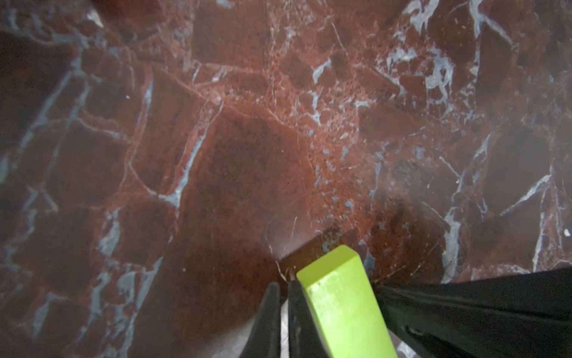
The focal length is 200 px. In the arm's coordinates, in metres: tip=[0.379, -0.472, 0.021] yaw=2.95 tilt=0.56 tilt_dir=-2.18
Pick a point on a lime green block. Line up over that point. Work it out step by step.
Lime green block: at (334, 281)
Where the gripper would land: (281, 286)
Offset right in the image ~ 0.021 m
Offset up in the image ~ 0.007 m
Image right, in the arm's axes = (cos(yaw), sin(yaw)) = (cos(2.95), sin(2.95)) = (-0.982, 0.190)
Image up, in the arm's axes = (-sin(yaw), cos(yaw)) = (-0.190, -0.982)
Move = offset right * image right + offset up * image up = 0.021 * (-0.982, 0.190) + 0.007 * (-0.190, -0.982) = (-0.022, -0.003) m
New position = tip + move = (0.379, -0.472) + (-0.022, -0.003) = (0.357, -0.475) m
Length of the move = sqrt((-0.022)**2 + (-0.003)**2) = 0.022 m
Already lined up (within 0.02 m)? 0.022 >= 0.02, so no
